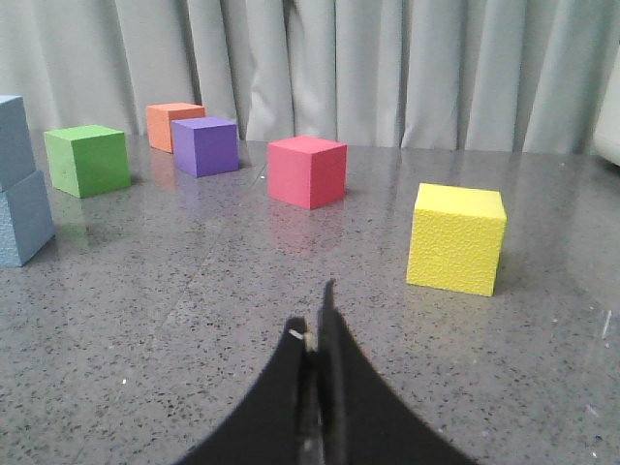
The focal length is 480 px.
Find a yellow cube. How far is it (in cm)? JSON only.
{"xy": [459, 222], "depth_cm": 32.4}
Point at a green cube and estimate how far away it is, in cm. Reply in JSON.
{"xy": [87, 155], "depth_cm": 50.0}
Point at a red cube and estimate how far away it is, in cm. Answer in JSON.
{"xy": [306, 165], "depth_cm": 47.6}
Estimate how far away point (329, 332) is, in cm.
10.2
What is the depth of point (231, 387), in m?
0.248
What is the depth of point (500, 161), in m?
0.694
